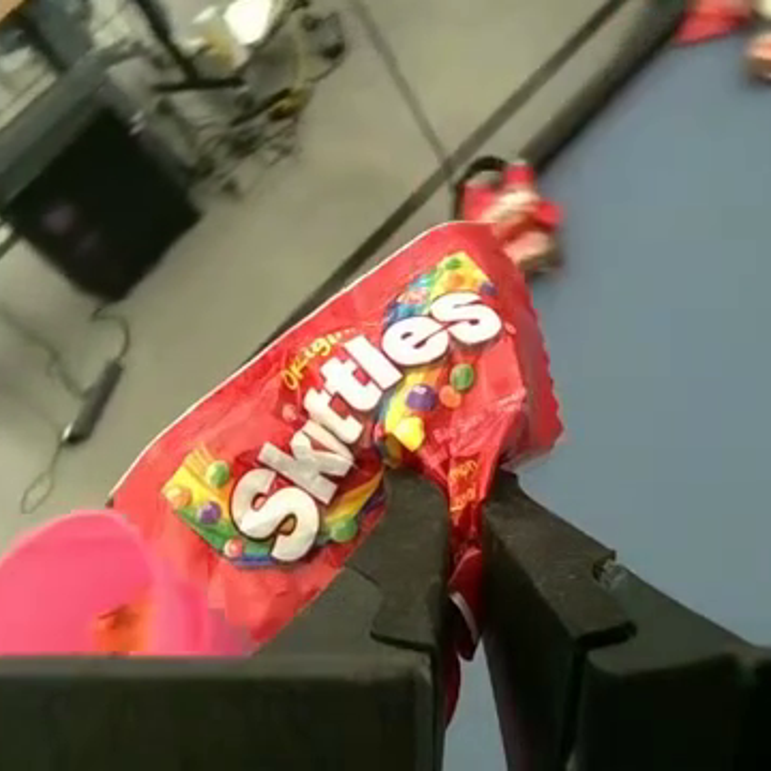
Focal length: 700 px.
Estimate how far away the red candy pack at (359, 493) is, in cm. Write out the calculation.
Real size ≈ 6.5 cm
Opposite edges: (216, 607), (542, 350)
Apparent size = √((542 − 216)² + (607 − 350)²) = 415 px
Depth = focal length × real size ÷ apparent size = 700 × 6.5 ÷ 415 = 11.0 cm
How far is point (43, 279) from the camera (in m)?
2.76
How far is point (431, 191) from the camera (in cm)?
207.9
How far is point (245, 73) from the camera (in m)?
2.87
